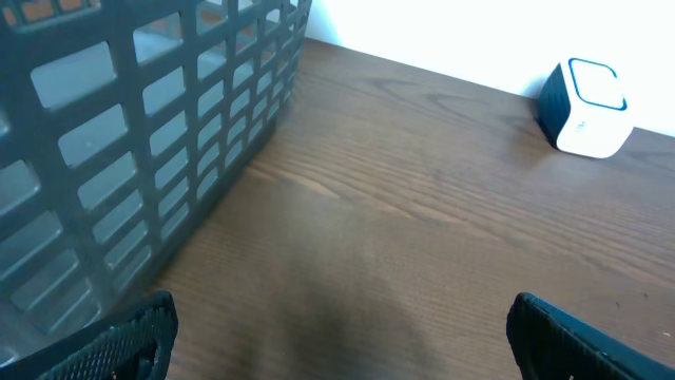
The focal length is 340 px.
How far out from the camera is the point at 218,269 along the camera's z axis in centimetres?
24.1

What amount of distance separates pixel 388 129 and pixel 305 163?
0.407 feet

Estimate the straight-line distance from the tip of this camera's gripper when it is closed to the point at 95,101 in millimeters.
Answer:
101

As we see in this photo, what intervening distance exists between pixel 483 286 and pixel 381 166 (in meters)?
0.150

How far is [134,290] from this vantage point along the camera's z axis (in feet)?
0.629

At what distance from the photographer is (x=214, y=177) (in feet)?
0.788

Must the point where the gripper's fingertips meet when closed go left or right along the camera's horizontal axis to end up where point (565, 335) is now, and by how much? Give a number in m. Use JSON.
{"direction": "right", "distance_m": 0.049}

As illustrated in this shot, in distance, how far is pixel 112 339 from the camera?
7.1 centimetres

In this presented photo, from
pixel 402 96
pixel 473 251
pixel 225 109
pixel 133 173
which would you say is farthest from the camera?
pixel 402 96

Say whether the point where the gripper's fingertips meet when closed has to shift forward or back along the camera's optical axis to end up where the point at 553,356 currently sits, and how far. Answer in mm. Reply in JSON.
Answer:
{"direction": "back", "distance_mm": 18}

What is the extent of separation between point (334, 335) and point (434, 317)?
7.5 centimetres

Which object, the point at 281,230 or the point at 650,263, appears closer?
the point at 281,230

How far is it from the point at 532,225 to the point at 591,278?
65 mm

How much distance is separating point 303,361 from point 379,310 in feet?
0.208

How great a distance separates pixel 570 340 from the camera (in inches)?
2.79

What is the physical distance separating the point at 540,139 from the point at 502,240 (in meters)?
0.223

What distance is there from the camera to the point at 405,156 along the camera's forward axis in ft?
1.236

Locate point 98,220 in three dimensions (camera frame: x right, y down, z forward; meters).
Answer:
(-0.096, 0.012, 0.135)

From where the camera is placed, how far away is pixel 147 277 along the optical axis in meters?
0.202

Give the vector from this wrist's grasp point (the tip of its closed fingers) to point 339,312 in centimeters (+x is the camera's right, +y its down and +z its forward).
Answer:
(0.0, 5.0, 14.0)

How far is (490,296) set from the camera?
26.9cm

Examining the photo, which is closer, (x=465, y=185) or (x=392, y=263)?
(x=392, y=263)

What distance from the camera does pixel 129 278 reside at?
0.591 ft

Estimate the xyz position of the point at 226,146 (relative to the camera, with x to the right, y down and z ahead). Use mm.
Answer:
(-78, -30, 235)

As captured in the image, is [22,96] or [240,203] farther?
[240,203]

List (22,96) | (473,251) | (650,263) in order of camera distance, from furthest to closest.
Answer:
(650,263), (473,251), (22,96)

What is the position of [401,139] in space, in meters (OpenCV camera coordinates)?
(0.071, -0.059, 0.399)
